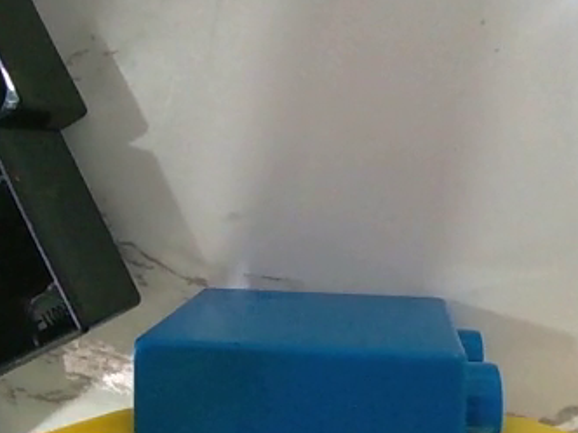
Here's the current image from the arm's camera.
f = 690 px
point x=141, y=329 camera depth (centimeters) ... 11.6
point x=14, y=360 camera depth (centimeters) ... 9.4
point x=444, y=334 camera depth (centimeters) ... 8.5
